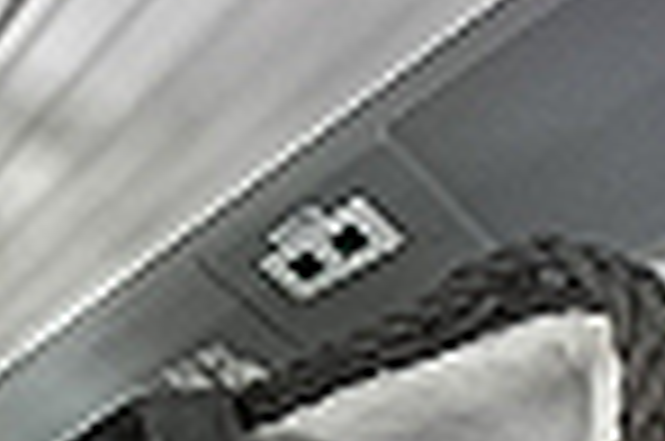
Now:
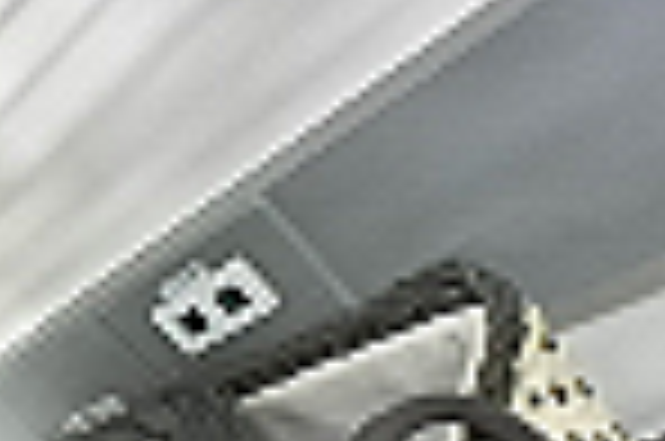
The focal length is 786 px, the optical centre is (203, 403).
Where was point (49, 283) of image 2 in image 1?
[146, 230]
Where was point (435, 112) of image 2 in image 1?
[584, 28]
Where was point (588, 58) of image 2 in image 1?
out of view
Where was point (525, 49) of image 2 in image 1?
out of view
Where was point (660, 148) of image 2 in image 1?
out of view
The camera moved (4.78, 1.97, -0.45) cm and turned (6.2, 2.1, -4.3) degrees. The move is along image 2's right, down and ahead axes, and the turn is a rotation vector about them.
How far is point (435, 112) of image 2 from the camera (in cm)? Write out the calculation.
Same point in image 1: (584, 28)
Lens distortion: small
Without the rotation = (584, 28) rotated by (-6.2, -2.1, 4.3) degrees = (556, 159)
Disparity in x = 556 - 435 = 121 px
Pixels from centre = 556 - 203 = 353 px
Depth = (focal length * move right - pixels from centre * move ahead) / disparity = (786 * 4.78 - 353 * (-0.45)) / 121 = (3757.08 - (-158.85)) / 121 = 3915.93 / 121 = 32.4 cm
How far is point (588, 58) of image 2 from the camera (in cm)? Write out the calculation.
Same point in image 1: out of view, so can't triangulate
Estimated depth: about 28.8 cm
